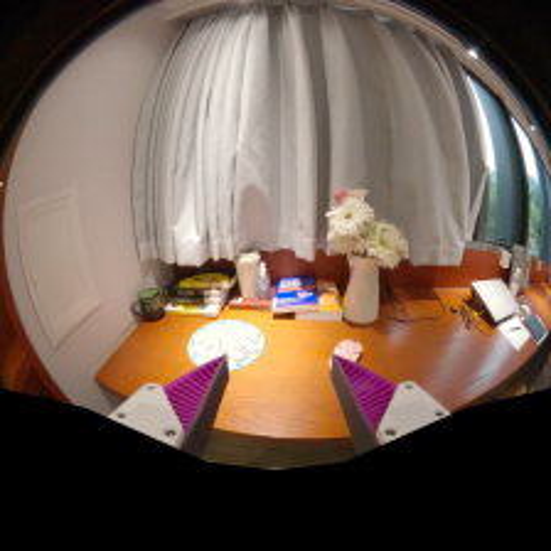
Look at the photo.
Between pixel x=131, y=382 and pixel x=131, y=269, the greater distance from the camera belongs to pixel x=131, y=269.
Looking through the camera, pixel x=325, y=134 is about 58.0 centimetres away.
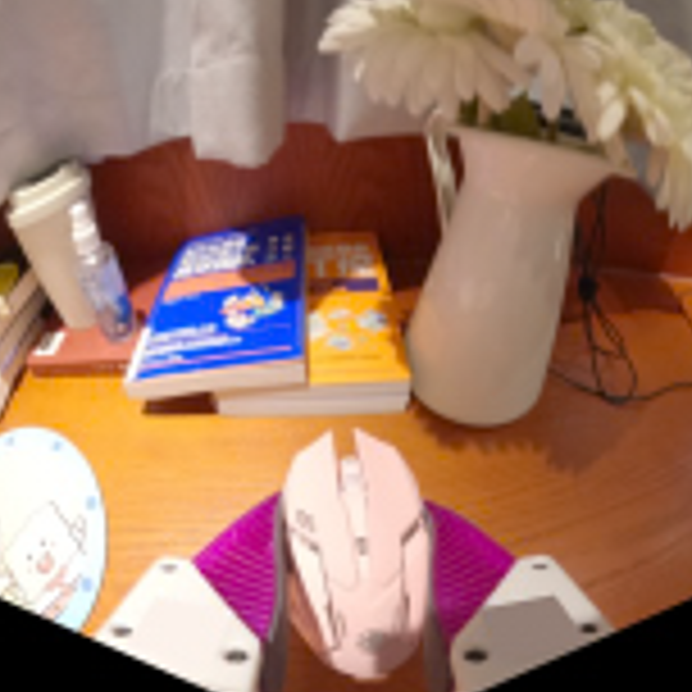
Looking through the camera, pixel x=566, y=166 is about 15.9 centimetres away.
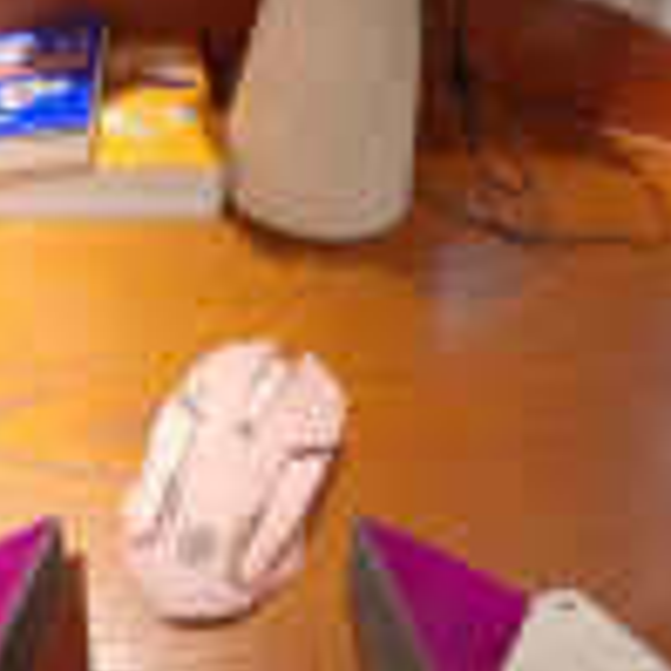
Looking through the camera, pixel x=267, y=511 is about 19.4 centimetres away.
